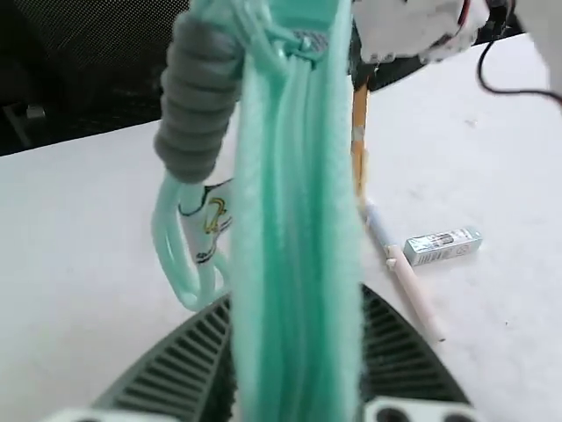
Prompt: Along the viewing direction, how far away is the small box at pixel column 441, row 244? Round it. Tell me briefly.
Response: I'd say 31 cm.

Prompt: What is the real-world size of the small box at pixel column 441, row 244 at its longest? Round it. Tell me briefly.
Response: 6 cm.

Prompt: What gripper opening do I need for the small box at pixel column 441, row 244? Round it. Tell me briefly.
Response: Just about 2 cm.

